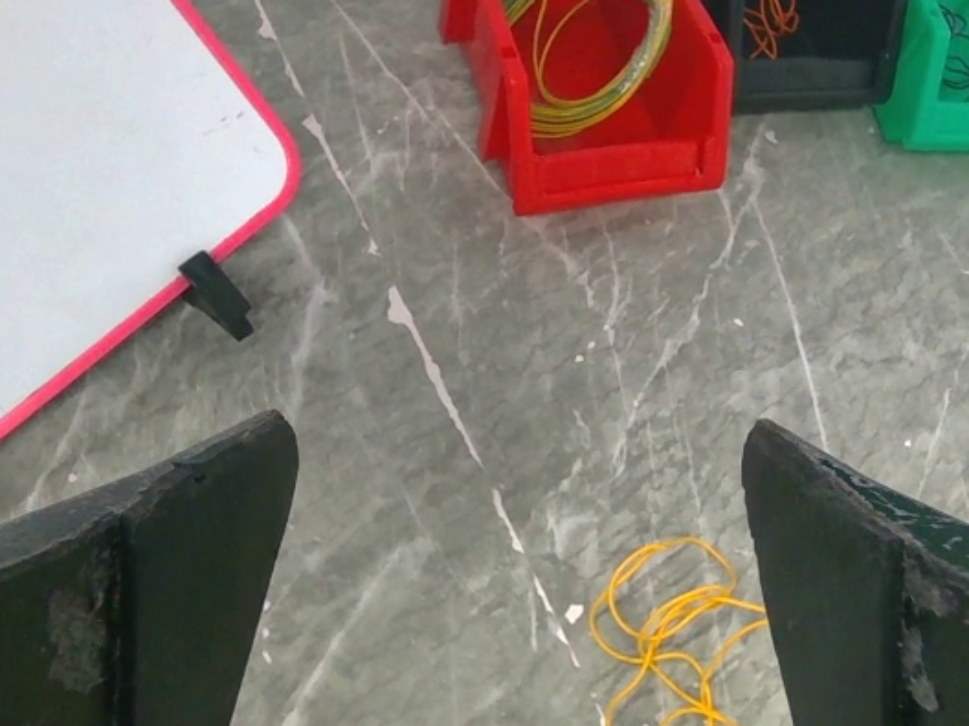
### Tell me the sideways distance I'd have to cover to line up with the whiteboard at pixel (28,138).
Left 7.4 in.

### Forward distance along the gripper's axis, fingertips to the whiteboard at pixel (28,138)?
Approximately 6.2 in.

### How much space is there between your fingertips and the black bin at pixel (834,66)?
Approximately 16.2 in.

